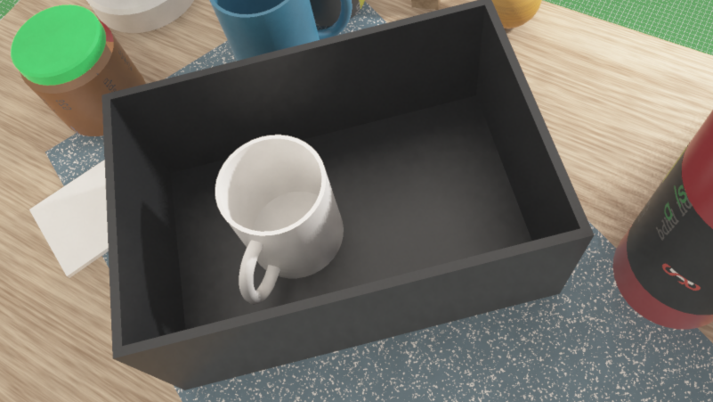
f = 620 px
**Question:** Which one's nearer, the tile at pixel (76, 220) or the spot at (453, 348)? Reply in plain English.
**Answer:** The spot at (453, 348) is nearer the lens.

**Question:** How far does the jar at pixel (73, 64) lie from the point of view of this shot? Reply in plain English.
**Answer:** The camera is 51.6 cm from the jar at pixel (73, 64).

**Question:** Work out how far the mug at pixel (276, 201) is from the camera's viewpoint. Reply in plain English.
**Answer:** Maybe 54.0 cm.

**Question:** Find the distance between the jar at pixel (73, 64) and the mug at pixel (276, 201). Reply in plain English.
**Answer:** About 20.0 cm apart.

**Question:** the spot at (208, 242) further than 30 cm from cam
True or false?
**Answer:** true

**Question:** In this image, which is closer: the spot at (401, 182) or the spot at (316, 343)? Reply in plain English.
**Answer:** Looks like the spot at (316, 343).

